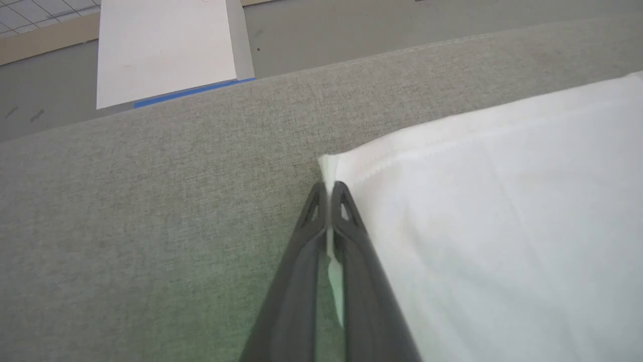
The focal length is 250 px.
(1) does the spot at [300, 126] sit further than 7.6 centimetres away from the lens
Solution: yes
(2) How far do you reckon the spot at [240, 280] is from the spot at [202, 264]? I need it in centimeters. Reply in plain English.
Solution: Best guess: 2 centimetres.
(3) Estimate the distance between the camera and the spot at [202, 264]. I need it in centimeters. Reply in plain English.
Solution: Around 10 centimetres.
